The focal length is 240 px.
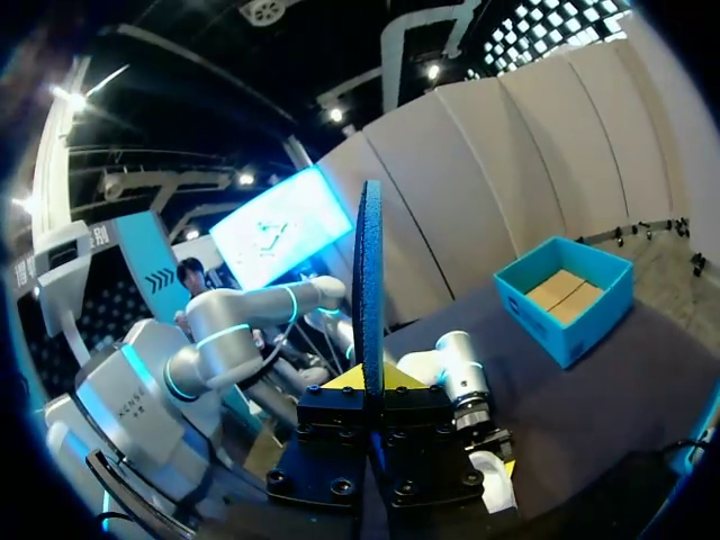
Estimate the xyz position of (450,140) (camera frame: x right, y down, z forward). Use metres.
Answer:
(0.565, -1.044, 1.528)

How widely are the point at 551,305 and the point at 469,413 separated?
0.483m

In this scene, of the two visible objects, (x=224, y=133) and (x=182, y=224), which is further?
(x=182, y=224)

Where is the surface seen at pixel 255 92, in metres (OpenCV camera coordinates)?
(-2.151, -3.291, 2.857)

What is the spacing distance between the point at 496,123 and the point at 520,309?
173.4 cm

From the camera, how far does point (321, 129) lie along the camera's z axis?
4.389 meters

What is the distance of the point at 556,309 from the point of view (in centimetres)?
57.3

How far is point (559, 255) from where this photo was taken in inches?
26.68

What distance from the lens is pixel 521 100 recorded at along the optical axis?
1389 millimetres

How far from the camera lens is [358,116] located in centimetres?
443.0

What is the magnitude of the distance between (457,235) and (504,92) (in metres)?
1.492

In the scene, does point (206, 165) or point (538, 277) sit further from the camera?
point (206, 165)

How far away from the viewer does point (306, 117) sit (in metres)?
4.207

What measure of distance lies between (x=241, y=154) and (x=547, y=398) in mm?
5935

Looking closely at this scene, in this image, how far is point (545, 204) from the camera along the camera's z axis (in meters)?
1.702

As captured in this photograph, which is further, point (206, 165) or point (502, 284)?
point (206, 165)

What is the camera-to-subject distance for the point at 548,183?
5.473ft

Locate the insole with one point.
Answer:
(368, 293)
